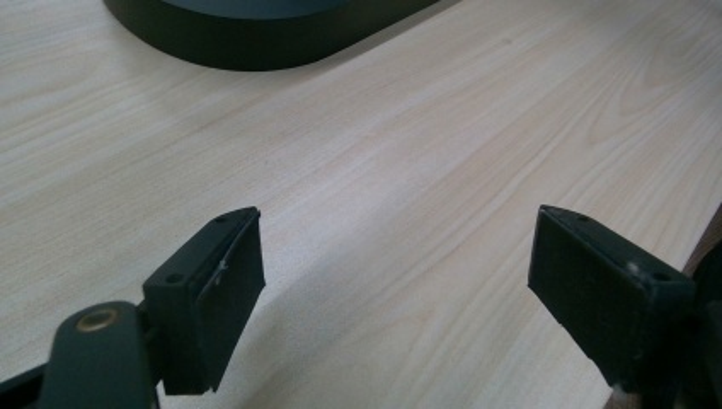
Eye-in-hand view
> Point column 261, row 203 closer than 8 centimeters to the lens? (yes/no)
No
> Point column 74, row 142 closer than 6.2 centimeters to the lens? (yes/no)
No
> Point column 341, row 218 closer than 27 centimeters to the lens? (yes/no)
Yes
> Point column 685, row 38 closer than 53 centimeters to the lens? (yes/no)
Yes
